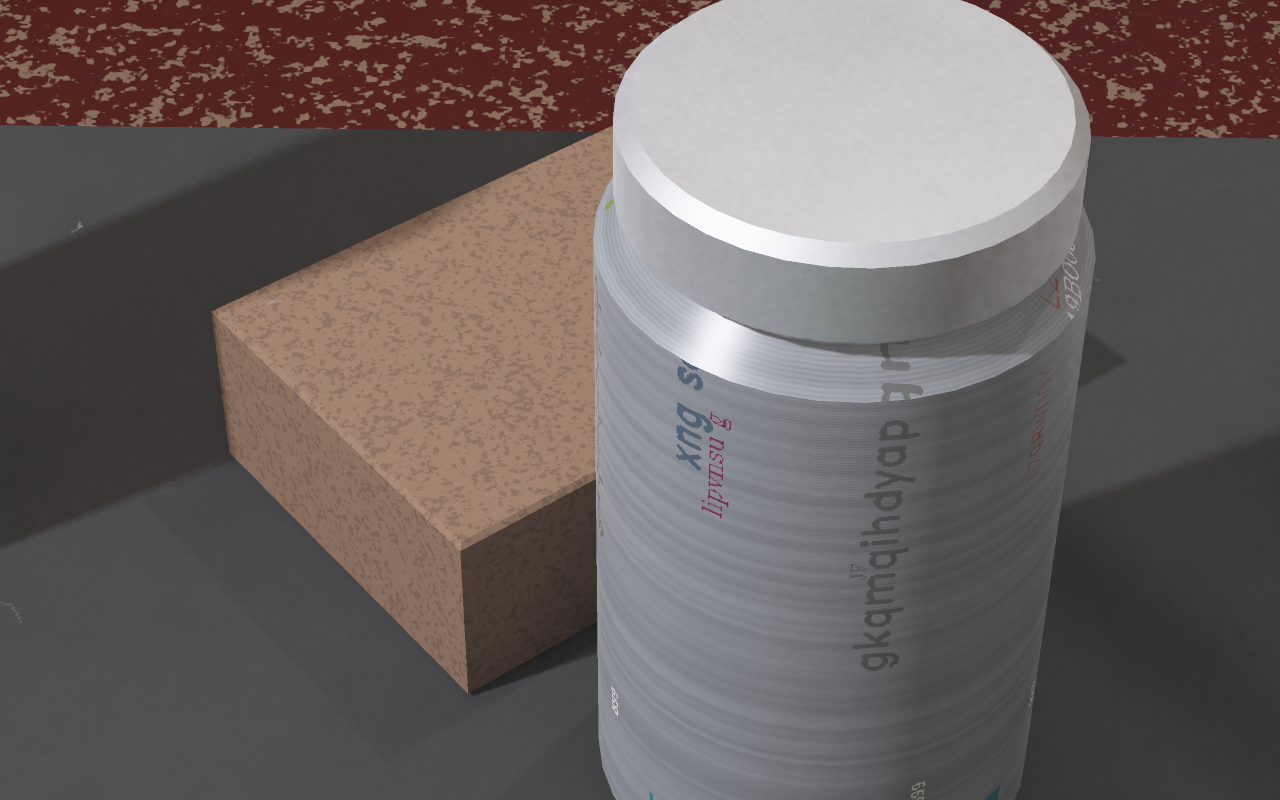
1. Relative to the camera, is the point at 428,102 nearer than the jar at 833,399? (Y/N)
N
2. Quick check: how far is the point at 1137,700 from the jar at 833,399? [cm]
12.0 cm
3. What depth would a depth sensor at the camera report for the point at 1147,569? [cm]
44.7 cm
4. Please tell me the depth of the point at 530,174 as seen from the camera. [cm]
47.0 cm
